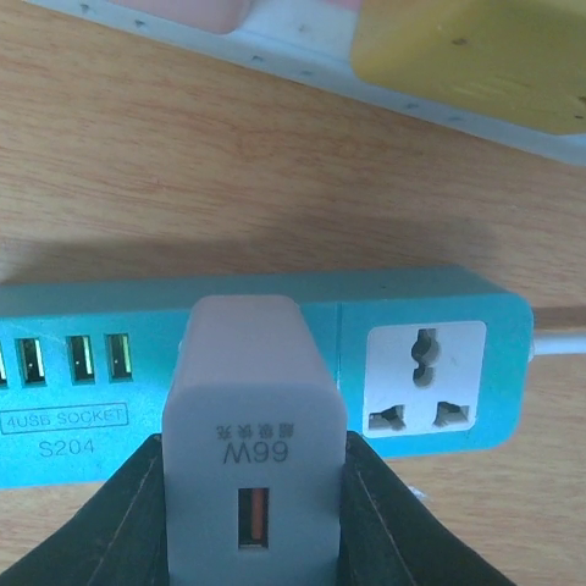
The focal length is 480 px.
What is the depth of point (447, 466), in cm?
17.8
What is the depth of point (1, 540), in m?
0.17
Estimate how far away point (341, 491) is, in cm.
8.0
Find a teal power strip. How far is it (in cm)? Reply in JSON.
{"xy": [53, 372], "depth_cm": 12.0}
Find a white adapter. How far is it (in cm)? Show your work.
Pixel: (253, 415)
Opposite edges: (162, 440), (344, 440)
Span in pixels = 344 - 162 = 182 px
True span ≈ 2.8 cm
Distance = focal length · true span / span in pixels = 480 · 2.8 / 182 = 7.4 cm
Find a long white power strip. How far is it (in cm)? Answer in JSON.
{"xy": [294, 39], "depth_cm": 10.7}
